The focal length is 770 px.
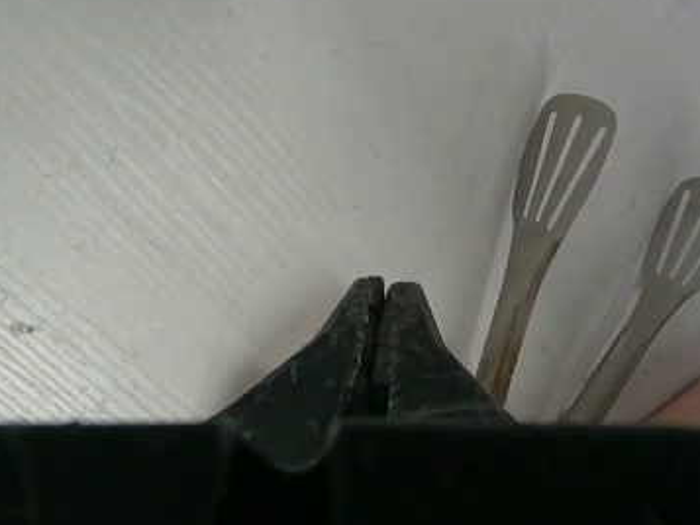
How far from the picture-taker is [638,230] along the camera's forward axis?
370 millimetres

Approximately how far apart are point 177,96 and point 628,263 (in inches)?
9.47

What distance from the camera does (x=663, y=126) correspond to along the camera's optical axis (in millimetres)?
354

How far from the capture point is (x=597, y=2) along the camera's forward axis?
308 mm

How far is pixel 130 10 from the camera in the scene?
223 millimetres

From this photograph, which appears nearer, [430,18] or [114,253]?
[114,253]

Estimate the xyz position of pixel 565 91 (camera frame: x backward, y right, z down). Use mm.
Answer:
(-316, 91, -73)

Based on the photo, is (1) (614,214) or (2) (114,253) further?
(1) (614,214)

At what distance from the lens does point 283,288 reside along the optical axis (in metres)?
0.28

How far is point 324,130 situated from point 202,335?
0.268 feet

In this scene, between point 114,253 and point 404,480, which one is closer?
point 404,480

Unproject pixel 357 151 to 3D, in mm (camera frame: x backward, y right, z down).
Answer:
(-276, 3, -40)

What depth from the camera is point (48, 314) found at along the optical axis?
9.48 inches

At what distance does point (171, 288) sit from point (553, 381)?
0.661 feet

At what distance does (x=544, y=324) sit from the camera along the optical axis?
14.00 inches

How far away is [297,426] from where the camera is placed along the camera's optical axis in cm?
8.1

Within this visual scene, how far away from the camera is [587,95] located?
32.2 cm

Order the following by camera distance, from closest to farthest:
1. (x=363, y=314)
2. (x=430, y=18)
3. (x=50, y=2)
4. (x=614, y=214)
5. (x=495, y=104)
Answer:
(x=363, y=314) → (x=50, y=2) → (x=430, y=18) → (x=495, y=104) → (x=614, y=214)

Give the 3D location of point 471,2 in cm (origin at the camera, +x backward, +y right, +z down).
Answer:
(-27.8, 4.5, -9.7)

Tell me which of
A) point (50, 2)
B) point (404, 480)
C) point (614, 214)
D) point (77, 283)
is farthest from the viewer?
point (614, 214)

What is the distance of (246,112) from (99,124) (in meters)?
0.05

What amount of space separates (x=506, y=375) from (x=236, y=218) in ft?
0.45

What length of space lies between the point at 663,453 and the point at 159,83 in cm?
22.2
